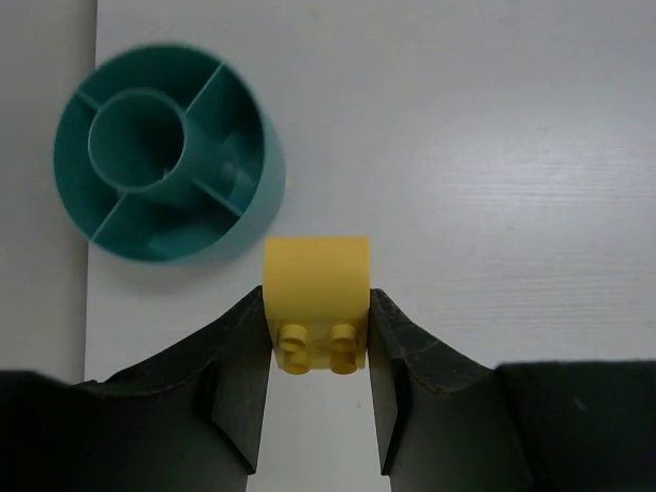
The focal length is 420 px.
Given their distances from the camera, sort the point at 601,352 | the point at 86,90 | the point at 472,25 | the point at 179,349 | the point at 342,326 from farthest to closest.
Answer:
the point at 472,25 → the point at 601,352 → the point at 86,90 → the point at 342,326 → the point at 179,349

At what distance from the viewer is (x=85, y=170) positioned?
0.304 meters

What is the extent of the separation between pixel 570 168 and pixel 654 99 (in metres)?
0.089

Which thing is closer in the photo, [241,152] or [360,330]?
[360,330]

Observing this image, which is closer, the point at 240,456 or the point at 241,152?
the point at 240,456

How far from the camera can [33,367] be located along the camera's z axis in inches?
14.73

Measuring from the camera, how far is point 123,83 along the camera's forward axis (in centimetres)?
30.7

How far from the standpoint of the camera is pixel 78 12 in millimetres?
394

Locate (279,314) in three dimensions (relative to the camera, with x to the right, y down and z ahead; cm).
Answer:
(-1.5, 2.1, 13.0)

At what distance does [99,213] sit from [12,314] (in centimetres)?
16.4

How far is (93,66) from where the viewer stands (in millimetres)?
393

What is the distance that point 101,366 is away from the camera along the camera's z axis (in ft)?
1.207

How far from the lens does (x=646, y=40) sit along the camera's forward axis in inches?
13.51

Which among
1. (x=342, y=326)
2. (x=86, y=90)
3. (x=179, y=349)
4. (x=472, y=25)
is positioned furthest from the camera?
(x=472, y=25)

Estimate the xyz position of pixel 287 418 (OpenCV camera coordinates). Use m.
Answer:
(-0.034, 0.145, 0.350)

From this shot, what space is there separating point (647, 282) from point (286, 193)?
304 millimetres

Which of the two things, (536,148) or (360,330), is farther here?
(536,148)

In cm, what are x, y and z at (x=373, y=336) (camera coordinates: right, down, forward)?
(1.2, 2.4, 11.4)

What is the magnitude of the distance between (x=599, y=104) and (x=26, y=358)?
1.784 feet

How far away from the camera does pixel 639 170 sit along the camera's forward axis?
0.336 m

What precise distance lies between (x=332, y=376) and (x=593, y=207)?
25.6cm

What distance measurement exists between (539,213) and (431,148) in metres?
0.104

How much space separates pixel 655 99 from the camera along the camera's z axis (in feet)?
1.113
